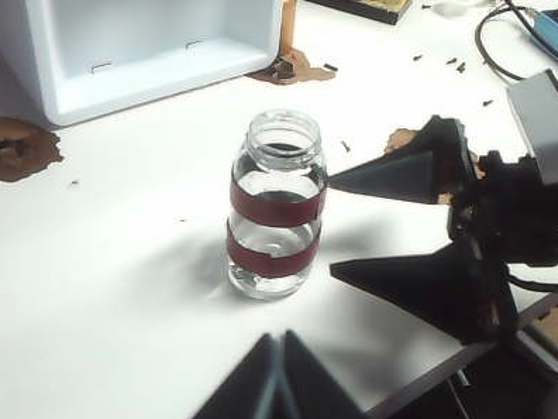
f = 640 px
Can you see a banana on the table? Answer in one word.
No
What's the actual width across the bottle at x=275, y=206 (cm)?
Approximately 6.0cm.
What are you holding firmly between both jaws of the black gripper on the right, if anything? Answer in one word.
Nothing
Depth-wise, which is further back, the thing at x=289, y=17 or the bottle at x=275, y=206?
The thing at x=289, y=17.
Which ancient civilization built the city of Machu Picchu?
The Inca
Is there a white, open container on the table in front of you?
Yes, a white container sits near the top left of the view.
